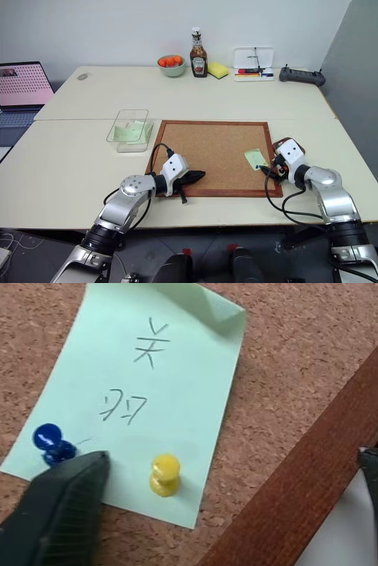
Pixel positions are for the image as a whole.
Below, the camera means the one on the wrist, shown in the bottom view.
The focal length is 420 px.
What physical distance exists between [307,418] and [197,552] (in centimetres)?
5.4

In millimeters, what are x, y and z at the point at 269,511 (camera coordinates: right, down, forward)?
(21, 23, 107)

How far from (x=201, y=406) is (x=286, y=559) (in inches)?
1.89

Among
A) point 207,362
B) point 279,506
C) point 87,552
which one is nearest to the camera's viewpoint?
point 87,552

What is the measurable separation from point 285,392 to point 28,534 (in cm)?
8.9

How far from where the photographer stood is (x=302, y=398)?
0.130 metres

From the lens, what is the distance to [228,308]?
130 mm

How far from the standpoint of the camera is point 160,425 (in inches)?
4.59

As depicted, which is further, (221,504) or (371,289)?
(371,289)

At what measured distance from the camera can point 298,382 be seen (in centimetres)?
13.3

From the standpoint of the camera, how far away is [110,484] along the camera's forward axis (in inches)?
4.18

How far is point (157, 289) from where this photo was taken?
0.441 ft

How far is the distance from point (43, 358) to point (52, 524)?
68 millimetres

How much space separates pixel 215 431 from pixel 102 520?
39 millimetres

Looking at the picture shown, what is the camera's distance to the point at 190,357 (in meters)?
0.130

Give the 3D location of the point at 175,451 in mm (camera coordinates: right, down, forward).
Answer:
(-4, 7, 113)

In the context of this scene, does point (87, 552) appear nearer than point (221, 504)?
Yes

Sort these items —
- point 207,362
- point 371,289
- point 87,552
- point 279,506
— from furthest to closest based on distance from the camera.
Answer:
point 371,289, point 207,362, point 279,506, point 87,552

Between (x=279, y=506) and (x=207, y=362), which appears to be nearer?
(x=279, y=506)

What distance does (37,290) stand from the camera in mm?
135

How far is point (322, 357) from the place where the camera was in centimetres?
14.0

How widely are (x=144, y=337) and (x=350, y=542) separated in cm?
8.9

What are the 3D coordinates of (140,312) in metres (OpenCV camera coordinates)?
(-0.016, -0.037, 0.135)
